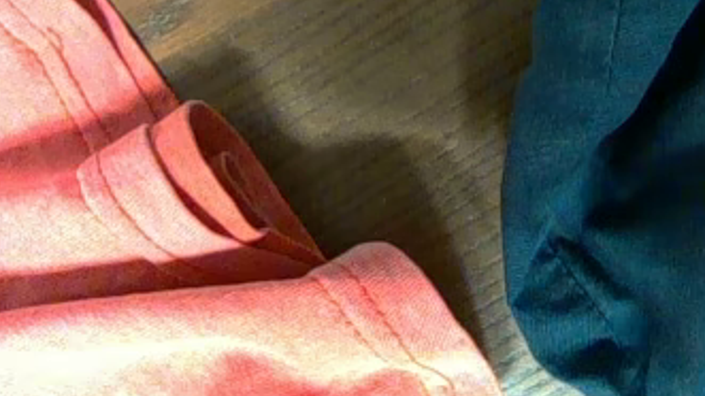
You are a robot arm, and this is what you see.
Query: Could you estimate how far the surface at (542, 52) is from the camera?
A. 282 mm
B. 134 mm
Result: B
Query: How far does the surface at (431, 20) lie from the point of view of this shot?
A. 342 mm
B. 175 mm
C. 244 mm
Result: B
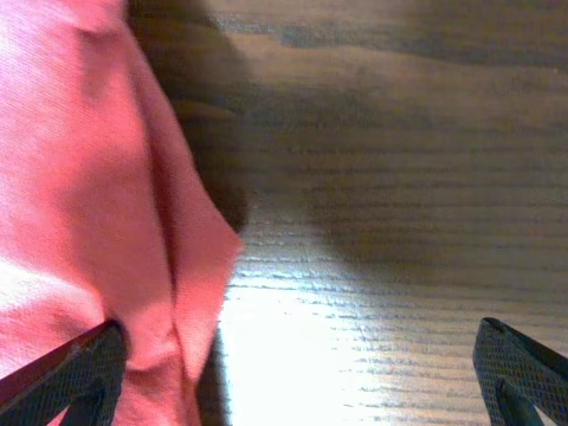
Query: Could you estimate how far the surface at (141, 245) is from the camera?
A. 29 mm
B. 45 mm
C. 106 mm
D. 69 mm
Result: C
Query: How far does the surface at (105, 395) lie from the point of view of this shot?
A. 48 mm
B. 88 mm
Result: B
